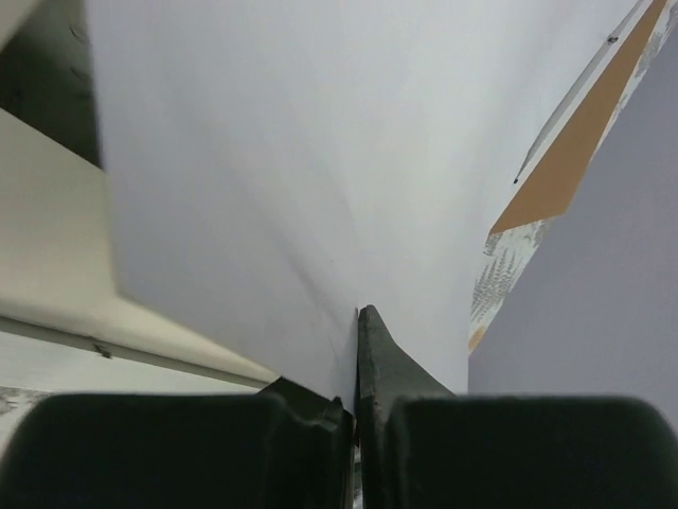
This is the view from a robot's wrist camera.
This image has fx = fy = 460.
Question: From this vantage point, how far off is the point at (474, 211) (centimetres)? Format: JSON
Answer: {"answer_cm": 32.8}

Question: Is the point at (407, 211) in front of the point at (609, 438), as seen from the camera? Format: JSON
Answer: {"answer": false}

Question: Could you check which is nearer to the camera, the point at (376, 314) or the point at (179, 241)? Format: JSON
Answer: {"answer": "point at (376, 314)"}

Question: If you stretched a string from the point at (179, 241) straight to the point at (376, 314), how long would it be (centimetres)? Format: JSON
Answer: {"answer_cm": 7.4}

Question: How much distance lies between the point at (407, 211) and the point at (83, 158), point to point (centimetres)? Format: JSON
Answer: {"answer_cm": 16.1}

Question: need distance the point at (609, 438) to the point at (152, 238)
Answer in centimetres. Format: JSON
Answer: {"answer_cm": 14.9}

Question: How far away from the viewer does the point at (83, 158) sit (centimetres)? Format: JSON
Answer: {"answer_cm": 14.8}

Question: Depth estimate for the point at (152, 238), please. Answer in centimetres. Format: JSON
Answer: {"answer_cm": 15.4}

